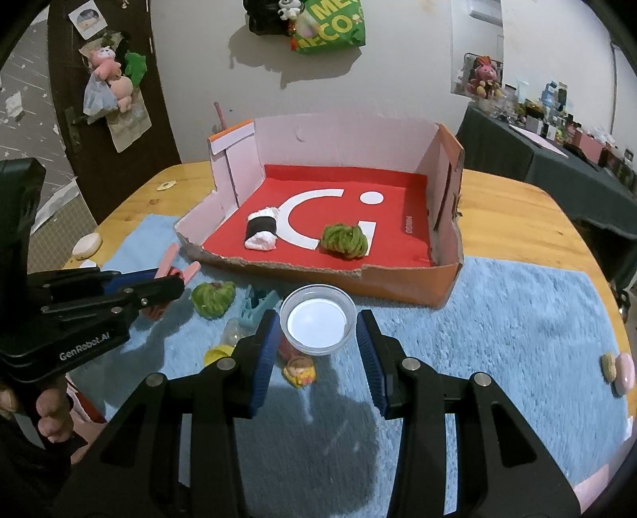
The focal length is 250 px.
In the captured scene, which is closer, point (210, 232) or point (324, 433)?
point (324, 433)

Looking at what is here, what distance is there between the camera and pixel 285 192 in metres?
0.358

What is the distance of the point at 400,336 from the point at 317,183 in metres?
0.262

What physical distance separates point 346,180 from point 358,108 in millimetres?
1004

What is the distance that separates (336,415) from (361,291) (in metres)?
0.100

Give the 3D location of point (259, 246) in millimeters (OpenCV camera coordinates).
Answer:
(-59, -8, 254)

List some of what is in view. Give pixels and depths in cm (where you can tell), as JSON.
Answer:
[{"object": "blue mat", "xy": [517, 318], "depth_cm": 16.8}, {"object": "box", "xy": [398, 279], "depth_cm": 16.8}, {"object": "small clear round container", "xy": [317, 318]}]

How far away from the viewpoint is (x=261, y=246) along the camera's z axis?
0.832ft

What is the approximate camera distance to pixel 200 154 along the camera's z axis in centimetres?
149.8

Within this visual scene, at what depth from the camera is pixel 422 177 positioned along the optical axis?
0.312 metres

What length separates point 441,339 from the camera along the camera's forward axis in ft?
0.562

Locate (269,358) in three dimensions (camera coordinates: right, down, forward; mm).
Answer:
(-19, 42, 92)

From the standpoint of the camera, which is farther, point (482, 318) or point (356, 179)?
point (356, 179)

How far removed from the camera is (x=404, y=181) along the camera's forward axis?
1.062 feet

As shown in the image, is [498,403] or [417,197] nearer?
[498,403]

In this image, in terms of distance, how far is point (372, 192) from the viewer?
1.101 feet

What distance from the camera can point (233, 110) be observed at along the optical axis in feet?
4.042

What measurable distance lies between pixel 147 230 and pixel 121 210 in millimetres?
209
